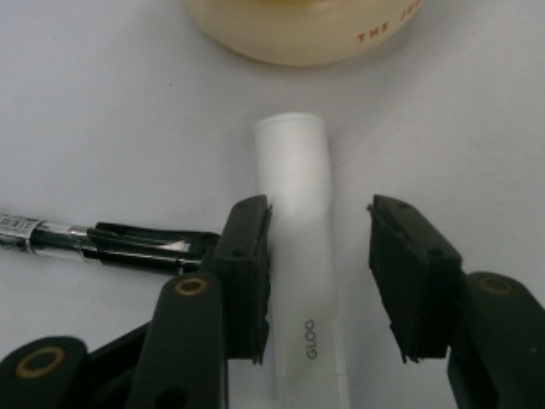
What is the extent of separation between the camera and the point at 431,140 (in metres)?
0.137

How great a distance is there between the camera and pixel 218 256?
7.2 cm

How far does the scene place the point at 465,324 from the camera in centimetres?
6.6

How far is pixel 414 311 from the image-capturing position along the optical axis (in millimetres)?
73

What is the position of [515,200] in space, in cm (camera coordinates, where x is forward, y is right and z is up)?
(13.1, 8.8, 0.2)

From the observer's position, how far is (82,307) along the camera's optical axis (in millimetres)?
127

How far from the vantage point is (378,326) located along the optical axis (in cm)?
12.3

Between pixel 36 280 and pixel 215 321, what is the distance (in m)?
0.100

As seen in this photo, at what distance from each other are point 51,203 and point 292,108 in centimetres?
9.5

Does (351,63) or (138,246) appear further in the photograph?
(351,63)

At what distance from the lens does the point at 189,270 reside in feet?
0.393

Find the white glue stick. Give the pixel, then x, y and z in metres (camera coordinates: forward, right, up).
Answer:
(304, 256), at (0.108, 0.009, -0.015)

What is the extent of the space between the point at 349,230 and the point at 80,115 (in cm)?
11.0

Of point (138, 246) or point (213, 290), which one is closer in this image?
point (213, 290)

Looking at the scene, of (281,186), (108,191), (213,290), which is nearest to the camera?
(213,290)

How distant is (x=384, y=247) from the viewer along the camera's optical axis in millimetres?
90

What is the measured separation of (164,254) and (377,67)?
0.347 feet

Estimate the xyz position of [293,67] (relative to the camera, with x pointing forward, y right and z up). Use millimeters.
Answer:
(144, 8, 54)
